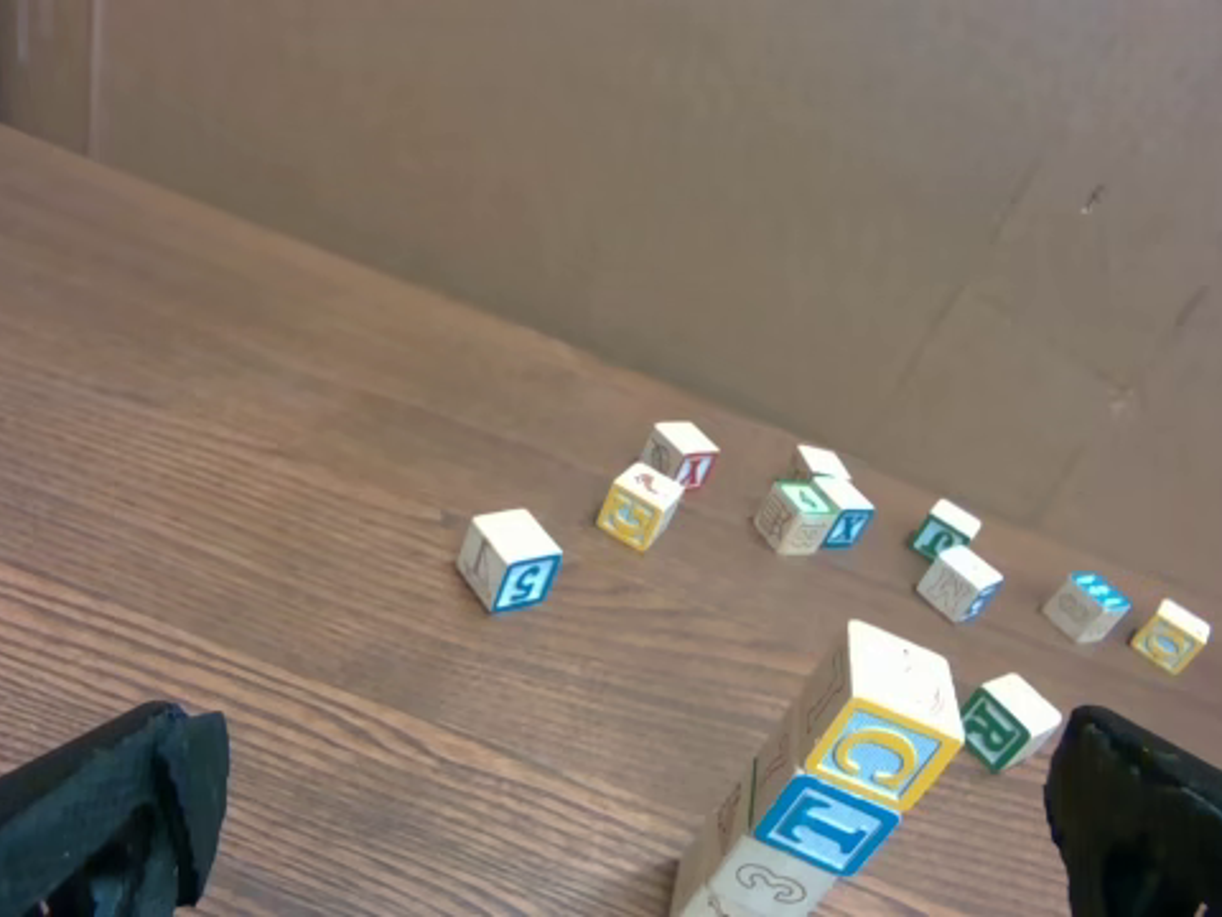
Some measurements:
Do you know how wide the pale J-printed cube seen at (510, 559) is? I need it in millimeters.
To grasp the pale J-printed cube seen at (510, 559), the gripper must open about 47 mm.

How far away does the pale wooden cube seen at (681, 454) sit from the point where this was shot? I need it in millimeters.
The estimated depth of the pale wooden cube seen at (681, 454) from the camera is 476 mm.

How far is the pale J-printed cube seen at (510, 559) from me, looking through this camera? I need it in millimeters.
The pale J-printed cube seen at (510, 559) is at a depth of 339 mm.

